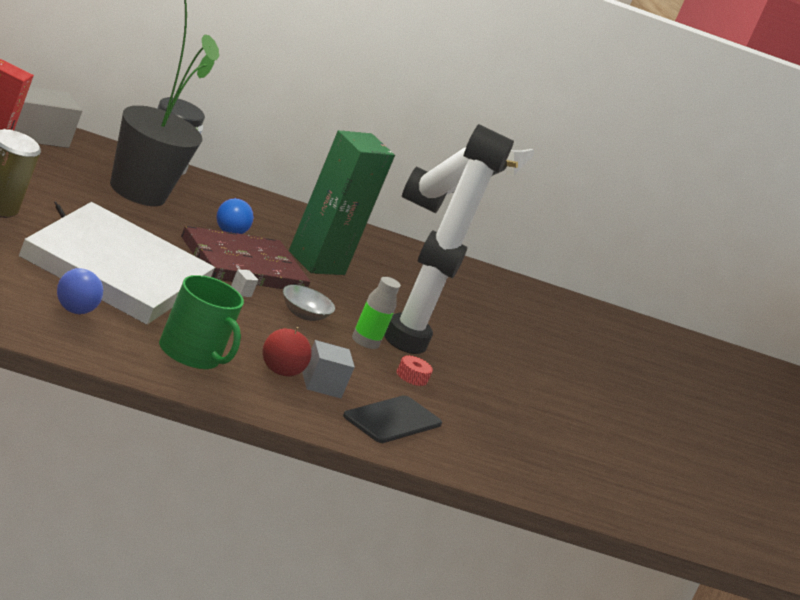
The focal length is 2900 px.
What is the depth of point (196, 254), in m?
4.353
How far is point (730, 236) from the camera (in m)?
4.822
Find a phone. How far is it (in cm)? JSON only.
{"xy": [392, 419], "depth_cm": 410.3}
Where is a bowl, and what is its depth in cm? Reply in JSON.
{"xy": [307, 303], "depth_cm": 434.5}
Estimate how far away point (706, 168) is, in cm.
476.5
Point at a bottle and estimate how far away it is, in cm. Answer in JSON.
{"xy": [377, 314], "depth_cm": 428.1}
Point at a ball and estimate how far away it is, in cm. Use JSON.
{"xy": [234, 216], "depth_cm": 444.5}
